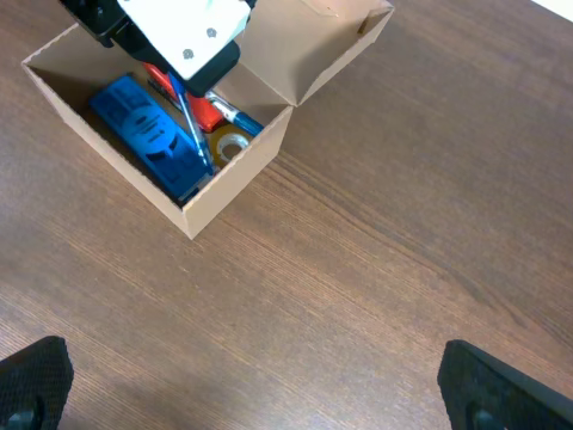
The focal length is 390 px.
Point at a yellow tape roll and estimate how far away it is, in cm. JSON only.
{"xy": [229, 139], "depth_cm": 41.6}
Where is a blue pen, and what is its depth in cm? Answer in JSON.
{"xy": [201, 141], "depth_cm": 39.2}
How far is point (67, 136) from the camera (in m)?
0.414
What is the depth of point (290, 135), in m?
0.440
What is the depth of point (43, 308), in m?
0.366
